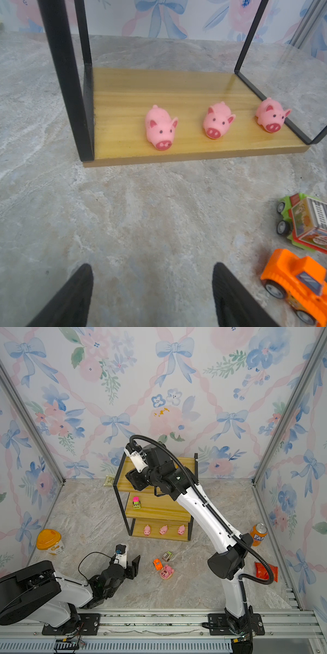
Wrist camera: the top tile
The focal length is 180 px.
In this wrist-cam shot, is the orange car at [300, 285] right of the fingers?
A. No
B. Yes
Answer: B
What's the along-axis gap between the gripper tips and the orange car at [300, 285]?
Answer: 15 millimetres
